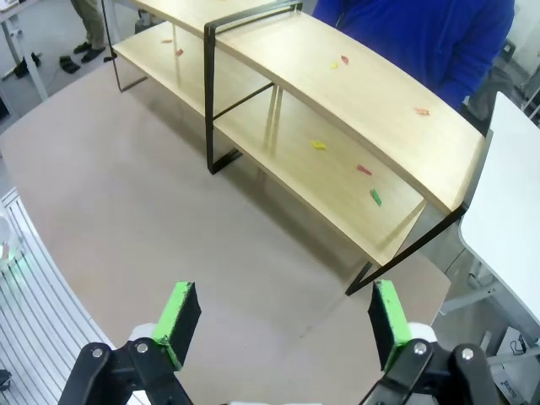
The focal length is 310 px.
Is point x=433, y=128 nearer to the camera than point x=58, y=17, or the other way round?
point x=433, y=128
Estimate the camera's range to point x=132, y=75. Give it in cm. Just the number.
92
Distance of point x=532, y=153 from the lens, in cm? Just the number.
114
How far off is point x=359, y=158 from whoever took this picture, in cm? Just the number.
60
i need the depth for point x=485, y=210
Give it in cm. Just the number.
82
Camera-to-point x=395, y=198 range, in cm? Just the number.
56
